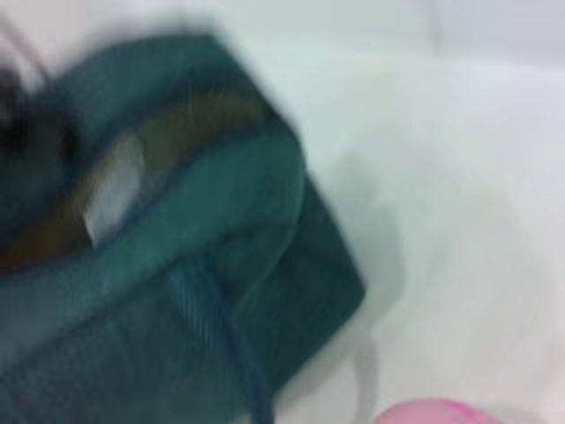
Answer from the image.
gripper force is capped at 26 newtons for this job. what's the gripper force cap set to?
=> the gripper force is capped at 26 newtons.
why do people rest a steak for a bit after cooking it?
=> resting helps the meat hold onto its juices when you cut it.
Would the spot at (x=357, y=170) be farther from the viewpoint than the spot at (x=119, y=90)? Reply YES or NO.
=> YES.
From the camera's point of view, is the bag near (x=176, y=266) more than 10 cm away? Reply YES or NO.
=> YES.
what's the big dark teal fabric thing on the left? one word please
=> bag
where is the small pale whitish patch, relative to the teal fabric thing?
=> in its opening
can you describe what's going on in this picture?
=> it's a blurry close-up of a dark teal fabric bag lying open on a white surface, with a brownish inside and something pale in the opening. a bit of something pink and rounded pokes in at the bottom edge.
